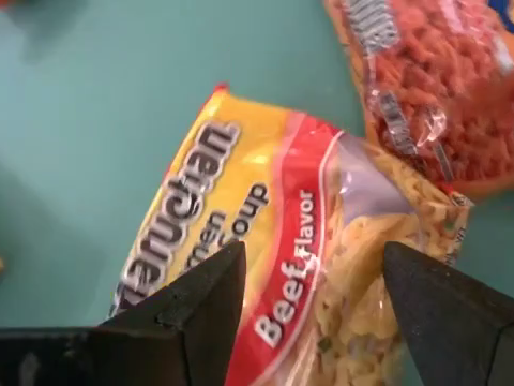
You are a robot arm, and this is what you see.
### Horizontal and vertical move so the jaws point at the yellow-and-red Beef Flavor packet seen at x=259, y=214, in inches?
left 0.7 in and up 0.6 in

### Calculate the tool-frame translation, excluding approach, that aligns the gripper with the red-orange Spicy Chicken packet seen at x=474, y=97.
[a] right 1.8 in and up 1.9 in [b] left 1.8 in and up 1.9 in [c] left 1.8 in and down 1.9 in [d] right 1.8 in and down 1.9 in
a

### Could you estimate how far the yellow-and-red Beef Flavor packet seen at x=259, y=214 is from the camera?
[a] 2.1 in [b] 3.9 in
b

